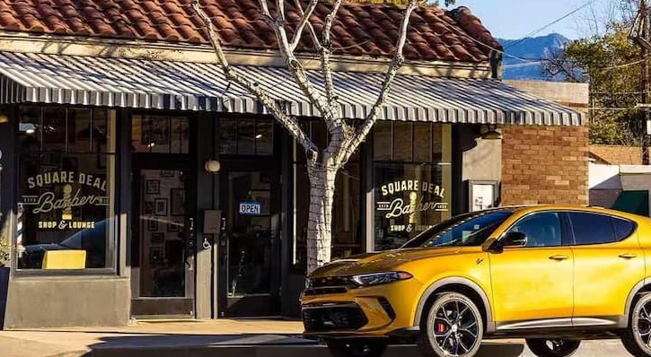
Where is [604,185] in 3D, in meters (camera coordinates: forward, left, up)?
(45.40, -9.65, -0.23)

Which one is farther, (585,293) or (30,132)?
(30,132)

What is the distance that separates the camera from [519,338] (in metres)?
15.3

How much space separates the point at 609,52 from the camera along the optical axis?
59.5 metres

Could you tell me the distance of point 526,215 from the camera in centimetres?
1450

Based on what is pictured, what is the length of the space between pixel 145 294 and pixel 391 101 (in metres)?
4.50

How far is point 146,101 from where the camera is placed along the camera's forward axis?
1702cm

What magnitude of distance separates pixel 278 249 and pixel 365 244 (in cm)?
135

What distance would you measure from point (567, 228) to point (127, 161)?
22.5 ft

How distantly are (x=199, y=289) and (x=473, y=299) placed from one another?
6.46 metres

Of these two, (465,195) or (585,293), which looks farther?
(465,195)

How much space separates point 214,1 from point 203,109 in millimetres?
3891

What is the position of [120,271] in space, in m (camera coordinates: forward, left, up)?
(18.66, 2.87, -1.31)

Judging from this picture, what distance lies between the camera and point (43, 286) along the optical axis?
1792cm

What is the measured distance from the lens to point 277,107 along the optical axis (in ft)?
56.5

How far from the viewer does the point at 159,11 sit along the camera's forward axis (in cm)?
1983

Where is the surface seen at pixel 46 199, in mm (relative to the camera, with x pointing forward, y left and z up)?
(18241, 3818, -290)

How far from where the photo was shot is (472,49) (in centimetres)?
2153

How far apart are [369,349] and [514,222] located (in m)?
2.16

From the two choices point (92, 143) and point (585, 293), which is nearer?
point (585, 293)

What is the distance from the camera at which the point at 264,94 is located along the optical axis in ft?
53.3
